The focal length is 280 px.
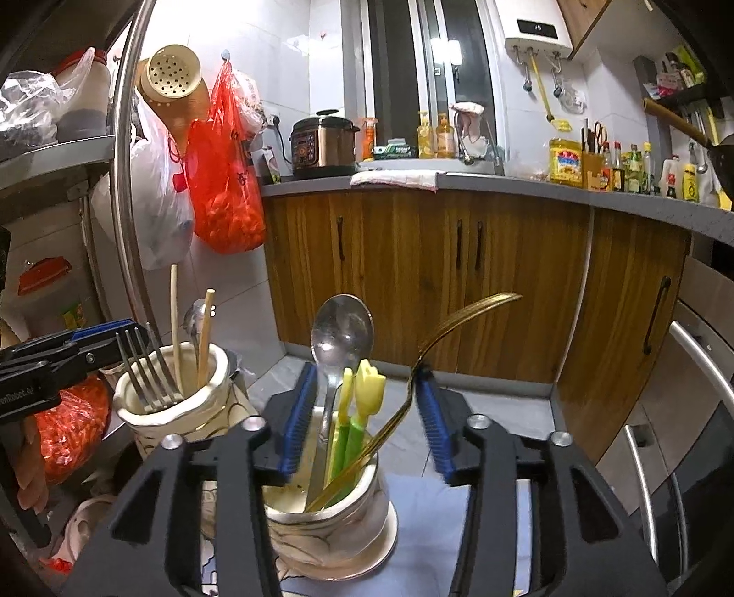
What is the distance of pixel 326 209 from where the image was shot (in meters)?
0.954

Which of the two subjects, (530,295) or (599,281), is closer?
(599,281)

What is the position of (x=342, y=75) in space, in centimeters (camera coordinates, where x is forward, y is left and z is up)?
(109.4, 10.8, 115.0)

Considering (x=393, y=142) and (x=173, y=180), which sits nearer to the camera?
(x=173, y=180)

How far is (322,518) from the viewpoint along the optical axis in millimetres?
97

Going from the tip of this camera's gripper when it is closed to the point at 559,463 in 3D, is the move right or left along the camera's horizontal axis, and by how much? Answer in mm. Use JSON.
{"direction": "right", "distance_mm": 52}

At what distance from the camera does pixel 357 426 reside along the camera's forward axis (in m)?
0.136

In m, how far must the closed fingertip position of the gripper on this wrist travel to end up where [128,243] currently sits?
0.423

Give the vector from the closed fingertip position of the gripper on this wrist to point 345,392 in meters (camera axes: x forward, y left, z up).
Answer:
(0.014, 0.011, -0.011)

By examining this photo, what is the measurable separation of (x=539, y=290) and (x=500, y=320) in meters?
0.169

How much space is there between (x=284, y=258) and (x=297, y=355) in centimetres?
47.5

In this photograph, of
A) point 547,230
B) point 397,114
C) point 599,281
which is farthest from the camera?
point 397,114

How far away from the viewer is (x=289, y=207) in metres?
1.003

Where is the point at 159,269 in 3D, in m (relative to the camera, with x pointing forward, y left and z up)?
(0.651, 0.582, 0.091)

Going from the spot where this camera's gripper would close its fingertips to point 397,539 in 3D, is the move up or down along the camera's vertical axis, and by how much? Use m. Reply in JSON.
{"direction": "down", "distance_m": 0.151}

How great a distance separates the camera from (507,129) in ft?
3.411

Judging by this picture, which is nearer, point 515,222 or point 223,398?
point 223,398

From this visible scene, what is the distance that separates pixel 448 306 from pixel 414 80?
129.8 centimetres

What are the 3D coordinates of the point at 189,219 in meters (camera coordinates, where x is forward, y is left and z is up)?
(0.620, 0.458, 0.215)

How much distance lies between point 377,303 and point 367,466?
900 mm

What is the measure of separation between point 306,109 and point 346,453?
155.3 centimetres

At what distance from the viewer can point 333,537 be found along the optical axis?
0.105 m

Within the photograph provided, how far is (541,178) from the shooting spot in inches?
37.98

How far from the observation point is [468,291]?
2.881 ft

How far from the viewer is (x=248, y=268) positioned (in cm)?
105.7

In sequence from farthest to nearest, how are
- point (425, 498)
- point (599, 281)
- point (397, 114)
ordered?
point (397, 114), point (599, 281), point (425, 498)

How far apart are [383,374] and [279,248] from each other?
2.188ft
